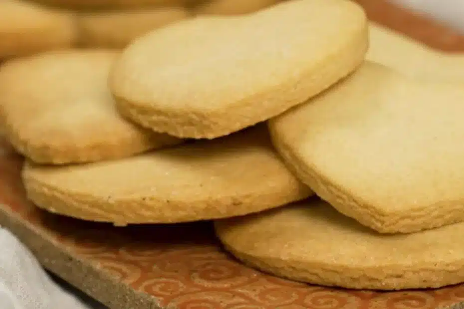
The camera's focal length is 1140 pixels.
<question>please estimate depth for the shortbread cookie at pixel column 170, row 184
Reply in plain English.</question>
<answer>The distance between the lens and the shortbread cookie at pixel column 170, row 184 is 241 millimetres.</answer>
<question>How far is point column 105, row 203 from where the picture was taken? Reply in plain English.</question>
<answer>Along the camera's viewing axis, point column 105, row 203 is 242 millimetres out.</answer>
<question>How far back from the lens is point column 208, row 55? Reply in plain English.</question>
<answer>Seen from the camera, point column 208, row 55 lies at a depth of 253 millimetres.</answer>
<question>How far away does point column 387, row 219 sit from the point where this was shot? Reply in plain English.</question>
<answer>The distance between the lens and point column 387, row 219 is 227 millimetres.</answer>
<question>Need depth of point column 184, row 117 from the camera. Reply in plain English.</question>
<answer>The distance between the camera and point column 184, row 117 comes out to 238 millimetres.</answer>
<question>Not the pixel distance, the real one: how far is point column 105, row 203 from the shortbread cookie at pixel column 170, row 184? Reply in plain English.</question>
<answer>The vector from point column 105, row 203 to the shortbread cookie at pixel column 170, row 184 has a length of 14 millimetres.</answer>
